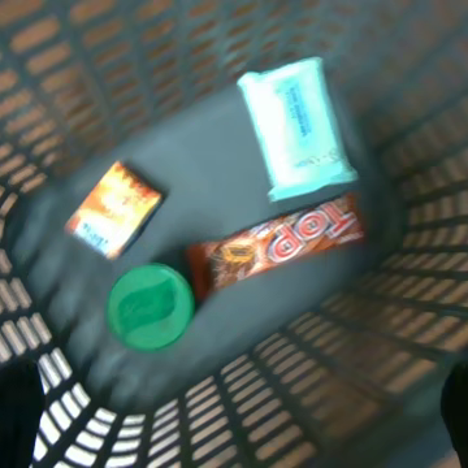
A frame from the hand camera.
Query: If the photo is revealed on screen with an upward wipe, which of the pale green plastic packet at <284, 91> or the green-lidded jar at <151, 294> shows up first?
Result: The green-lidded jar
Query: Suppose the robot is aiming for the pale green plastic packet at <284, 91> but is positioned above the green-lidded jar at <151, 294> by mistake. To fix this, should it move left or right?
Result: Right
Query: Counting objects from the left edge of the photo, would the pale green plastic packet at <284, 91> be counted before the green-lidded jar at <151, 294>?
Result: No
